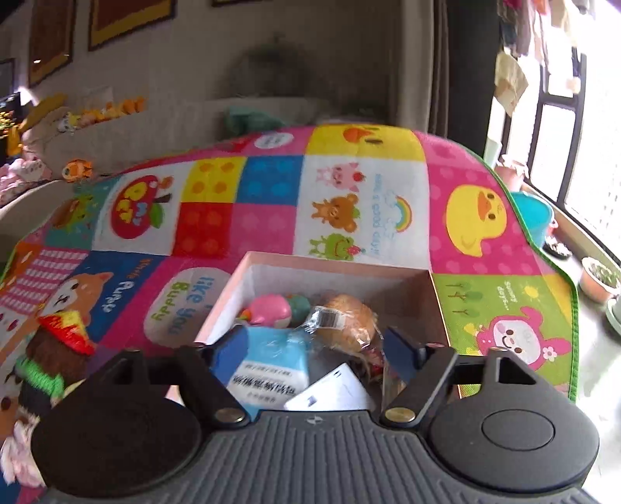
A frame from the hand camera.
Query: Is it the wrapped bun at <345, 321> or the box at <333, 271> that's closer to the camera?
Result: wrapped bun
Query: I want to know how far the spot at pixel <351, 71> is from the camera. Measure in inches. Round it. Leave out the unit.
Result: 40
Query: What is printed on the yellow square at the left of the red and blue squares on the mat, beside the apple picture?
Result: Round dots.
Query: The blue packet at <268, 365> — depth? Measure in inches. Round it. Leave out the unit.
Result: 8
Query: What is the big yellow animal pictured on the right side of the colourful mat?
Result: It is a yellow duck with an orange beak.
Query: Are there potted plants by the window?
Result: Yes, there are.
